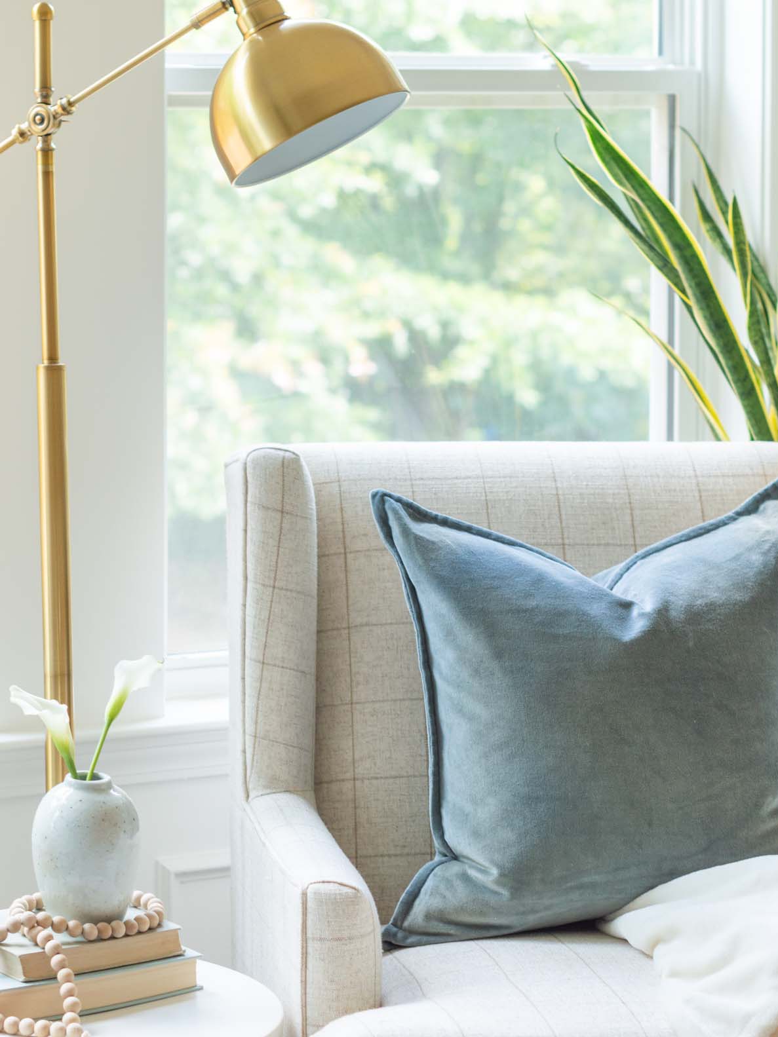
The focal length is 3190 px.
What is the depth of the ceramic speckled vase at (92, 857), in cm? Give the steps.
Opposite edges: (95, 772), (95, 924)
True span: about 13.5 cm
Span in pixels = 924 - 772 = 152 px
Distance from the camera = focal length * true span / span in pixels = 3190 * 13.5 / 152 = 283.3 cm
